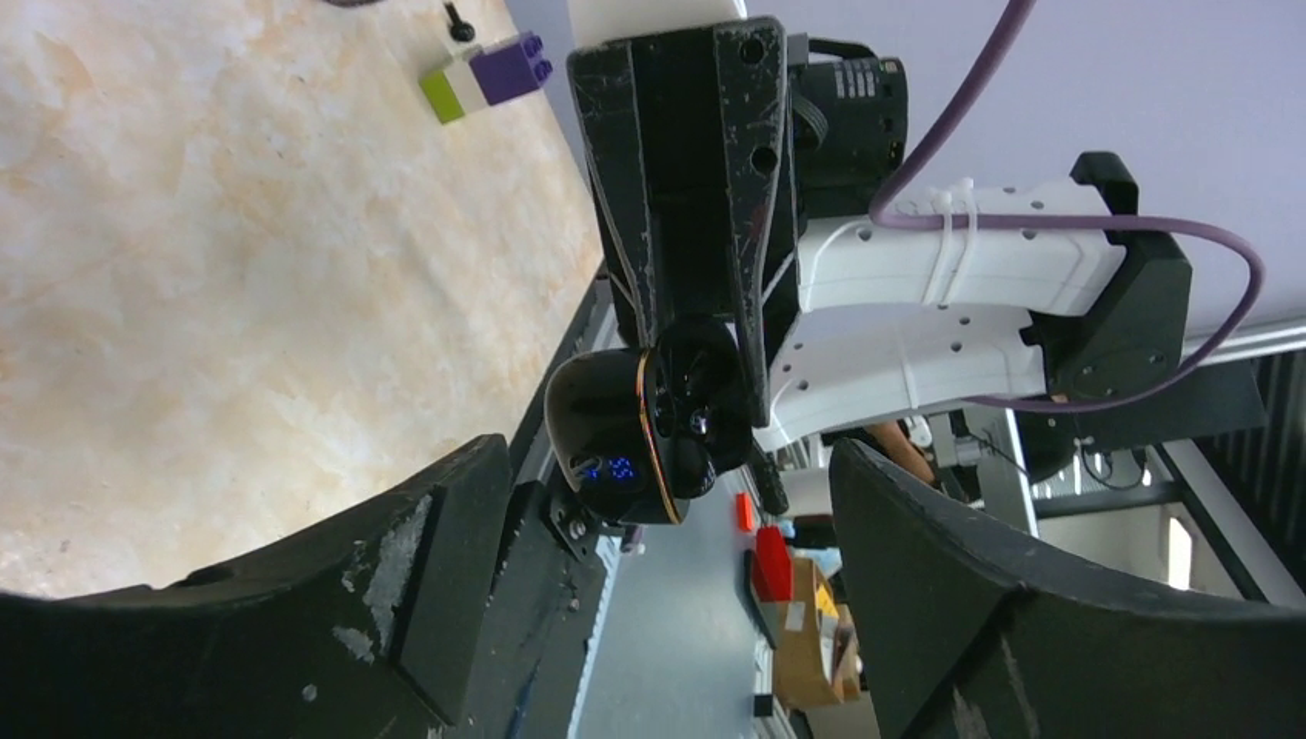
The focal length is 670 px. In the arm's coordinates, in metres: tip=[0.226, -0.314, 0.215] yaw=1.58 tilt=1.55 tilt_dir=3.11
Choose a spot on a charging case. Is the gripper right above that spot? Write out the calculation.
Charging case: at (624, 441)
Spot straight below the gripper: (101, 585)
Gap right in the picture ~ 0.003 m
Gap up in the picture ~ 0.009 m
Picture right, in the arm's axes = (cos(yaw), sin(yaw)) = (cos(1.58), sin(1.58)) = (-0.009, 1.000)
Picture up, in the arm's axes = (-sin(yaw), cos(yaw)) = (-1.000, -0.009)
Move = gap right * picture right + gap up * picture up = 0.003 * (-0.009, 1.000) + 0.009 * (-1.000, -0.009) = (-0.009, 0.003) m
New position = tip + move = (0.226, -0.314) + (-0.009, 0.003) = (0.217, -0.311) m
Length of the move = sqrt((-0.009)**2 + 0.003**2) = 0.009 m
Lined up (within 0.02 m)? 0.009 < 0.02, so yes
